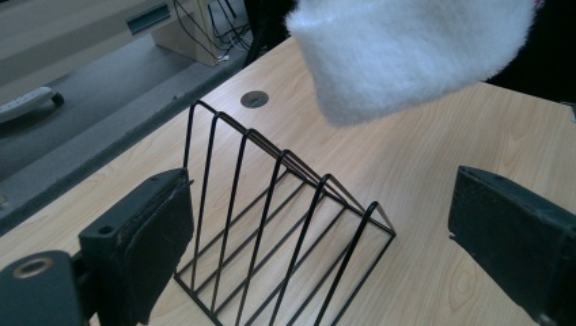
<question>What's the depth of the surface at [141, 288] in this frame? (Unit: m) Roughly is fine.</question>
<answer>Around 0.07 m.</answer>
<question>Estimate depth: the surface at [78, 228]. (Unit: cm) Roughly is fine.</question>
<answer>Around 36 cm.</answer>
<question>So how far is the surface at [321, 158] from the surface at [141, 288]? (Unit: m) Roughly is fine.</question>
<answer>Estimated: 0.36 m.</answer>
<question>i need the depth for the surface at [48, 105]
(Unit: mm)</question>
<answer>1548 mm or so.</answer>
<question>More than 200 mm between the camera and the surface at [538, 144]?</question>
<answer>Yes.</answer>
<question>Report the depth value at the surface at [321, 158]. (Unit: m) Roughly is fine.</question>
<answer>It's roughly 0.41 m from the lens.</answer>
